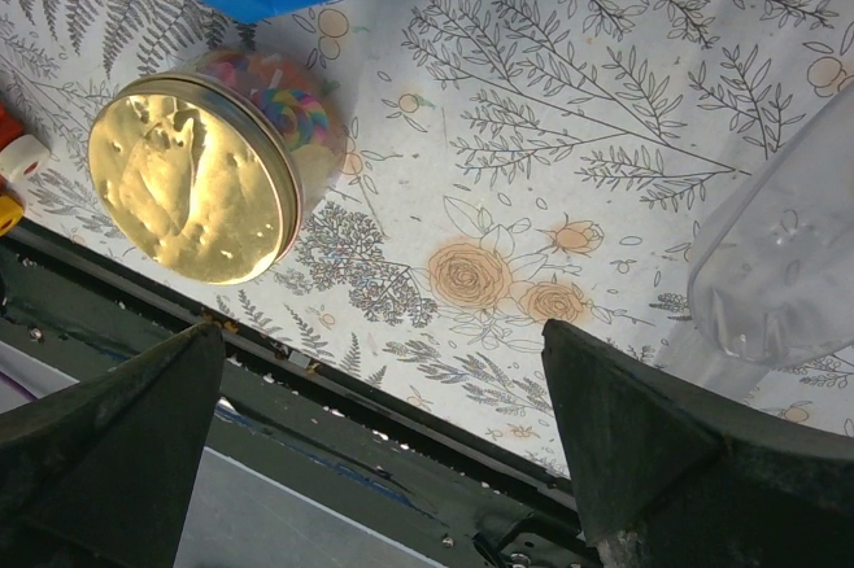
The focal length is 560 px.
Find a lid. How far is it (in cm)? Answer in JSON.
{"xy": [190, 169], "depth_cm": 20.1}
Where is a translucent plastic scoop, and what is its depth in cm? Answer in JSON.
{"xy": [813, 243], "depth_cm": 20.9}
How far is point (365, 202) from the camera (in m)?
0.267
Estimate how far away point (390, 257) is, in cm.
28.2
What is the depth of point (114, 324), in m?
0.399
